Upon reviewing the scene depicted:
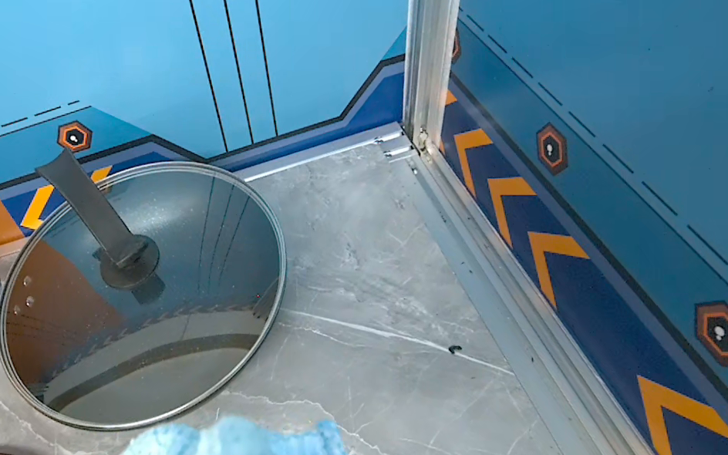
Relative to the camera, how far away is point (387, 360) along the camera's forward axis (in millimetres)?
541

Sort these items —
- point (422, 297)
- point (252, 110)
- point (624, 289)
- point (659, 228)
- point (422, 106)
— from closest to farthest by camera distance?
1. point (659, 228)
2. point (624, 289)
3. point (422, 297)
4. point (252, 110)
5. point (422, 106)

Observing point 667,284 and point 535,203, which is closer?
point 667,284

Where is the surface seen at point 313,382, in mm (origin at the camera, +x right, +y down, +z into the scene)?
(-53, 145, 523)

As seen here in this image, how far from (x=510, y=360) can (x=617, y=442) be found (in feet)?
0.34

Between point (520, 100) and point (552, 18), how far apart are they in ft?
0.29

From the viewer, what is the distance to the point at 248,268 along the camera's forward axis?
540mm

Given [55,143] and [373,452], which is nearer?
[373,452]

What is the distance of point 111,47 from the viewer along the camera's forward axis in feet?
1.80

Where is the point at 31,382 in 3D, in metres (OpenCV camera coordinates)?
(-0.314, 0.139, 0.424)

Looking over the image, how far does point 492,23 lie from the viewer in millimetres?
609

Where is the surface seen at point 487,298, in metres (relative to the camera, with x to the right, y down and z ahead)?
(0.117, 0.070, 0.601)

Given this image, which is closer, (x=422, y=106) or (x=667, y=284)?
(x=667, y=284)

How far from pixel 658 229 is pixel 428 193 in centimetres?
26.1

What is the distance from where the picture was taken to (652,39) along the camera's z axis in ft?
1.44

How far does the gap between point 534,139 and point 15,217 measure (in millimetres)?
650

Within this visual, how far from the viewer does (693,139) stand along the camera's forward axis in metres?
0.43

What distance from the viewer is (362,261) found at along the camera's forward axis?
615mm

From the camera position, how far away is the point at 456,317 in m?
0.57

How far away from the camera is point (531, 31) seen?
554mm

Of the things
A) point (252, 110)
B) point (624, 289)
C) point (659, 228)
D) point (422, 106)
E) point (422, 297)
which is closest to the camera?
point (659, 228)

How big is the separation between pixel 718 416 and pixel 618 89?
0.24 meters

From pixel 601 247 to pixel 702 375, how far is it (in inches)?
4.63
